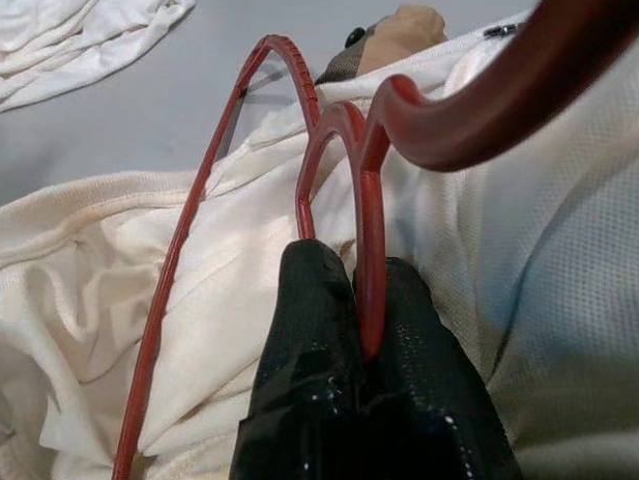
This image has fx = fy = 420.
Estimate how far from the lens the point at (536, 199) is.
It's about 6.8 centimetres away.
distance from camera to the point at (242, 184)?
It's 16.7 centimetres away.
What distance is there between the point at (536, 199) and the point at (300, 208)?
Around 7.0 centimetres, point to point.
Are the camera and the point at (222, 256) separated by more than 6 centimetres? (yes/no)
Yes.
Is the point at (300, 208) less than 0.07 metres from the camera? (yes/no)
No.
